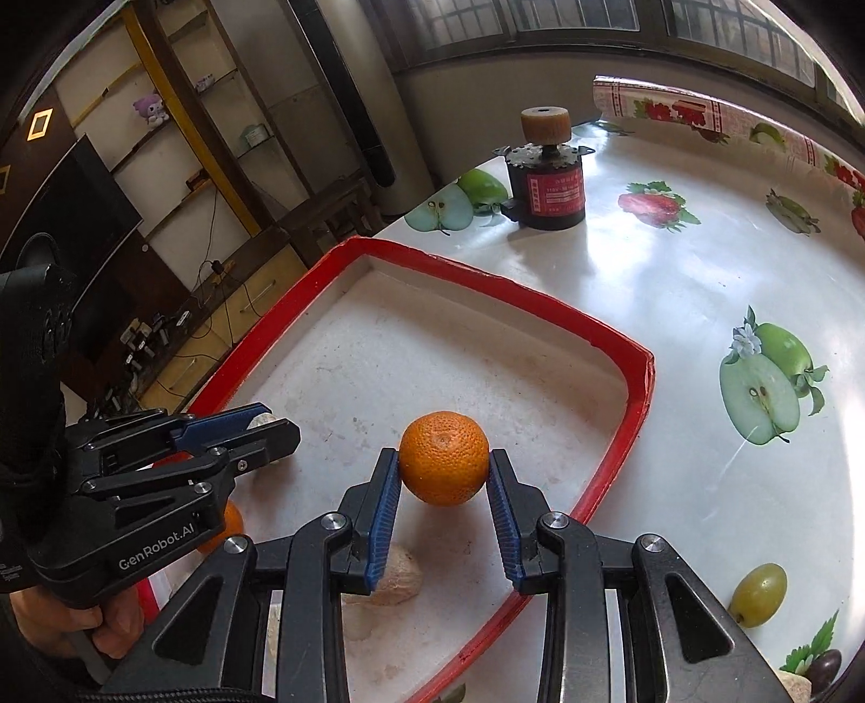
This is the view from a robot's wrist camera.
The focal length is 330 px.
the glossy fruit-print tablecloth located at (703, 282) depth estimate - 16 cm
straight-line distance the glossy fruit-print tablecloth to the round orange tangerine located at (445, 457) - 20 cm
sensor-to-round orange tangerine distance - 11 cm
